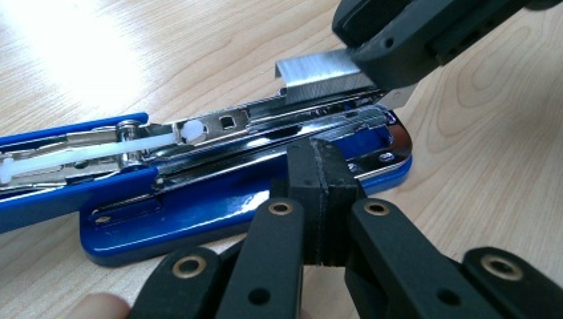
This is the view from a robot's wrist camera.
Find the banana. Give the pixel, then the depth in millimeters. Not in the image.
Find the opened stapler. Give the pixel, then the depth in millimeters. x=219, y=193, 107 millimetres
